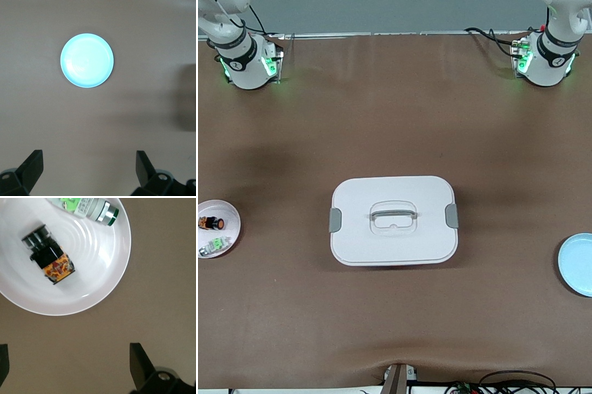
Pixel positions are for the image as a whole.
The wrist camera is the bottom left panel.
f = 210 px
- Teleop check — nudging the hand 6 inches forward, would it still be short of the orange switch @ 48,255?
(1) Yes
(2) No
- (2)
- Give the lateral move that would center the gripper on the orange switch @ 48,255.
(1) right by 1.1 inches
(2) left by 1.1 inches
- (2)
